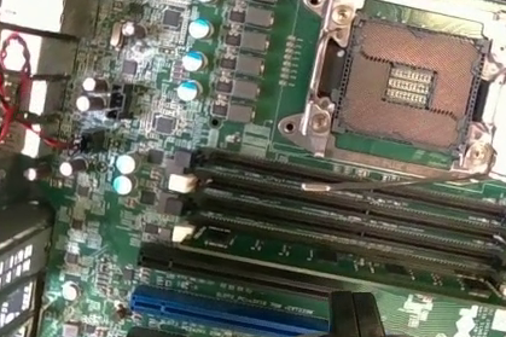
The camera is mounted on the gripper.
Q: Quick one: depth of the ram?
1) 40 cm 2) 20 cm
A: 2)
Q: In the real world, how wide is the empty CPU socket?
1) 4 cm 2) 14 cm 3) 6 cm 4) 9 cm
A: 3)
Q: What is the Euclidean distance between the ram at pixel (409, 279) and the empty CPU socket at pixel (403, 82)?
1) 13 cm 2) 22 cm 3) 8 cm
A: 3)
